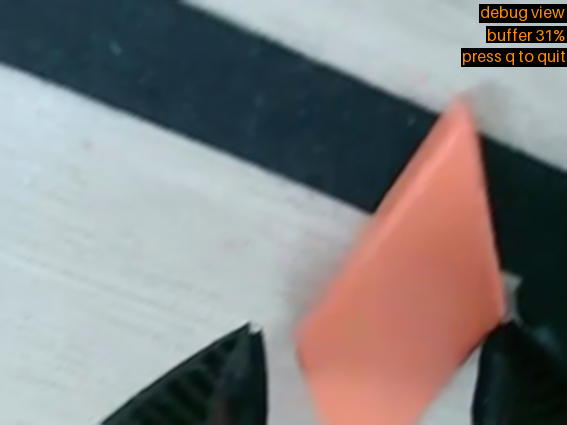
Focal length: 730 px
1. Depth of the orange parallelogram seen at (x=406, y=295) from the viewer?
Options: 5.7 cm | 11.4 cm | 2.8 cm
11.4 cm
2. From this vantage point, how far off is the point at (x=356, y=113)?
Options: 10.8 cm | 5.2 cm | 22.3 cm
10.8 cm
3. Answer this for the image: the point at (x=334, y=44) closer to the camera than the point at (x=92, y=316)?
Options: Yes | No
Yes
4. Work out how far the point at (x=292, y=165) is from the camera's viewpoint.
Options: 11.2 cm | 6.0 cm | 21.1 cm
11.2 cm
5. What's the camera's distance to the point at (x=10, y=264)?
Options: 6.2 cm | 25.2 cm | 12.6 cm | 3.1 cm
12.6 cm
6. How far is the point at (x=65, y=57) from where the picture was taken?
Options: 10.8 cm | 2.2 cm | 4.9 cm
10.8 cm
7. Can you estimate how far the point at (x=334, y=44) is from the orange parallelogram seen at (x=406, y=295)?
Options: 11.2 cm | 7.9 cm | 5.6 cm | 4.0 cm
4.0 cm
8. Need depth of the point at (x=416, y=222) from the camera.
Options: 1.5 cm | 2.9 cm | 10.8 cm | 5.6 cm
10.8 cm
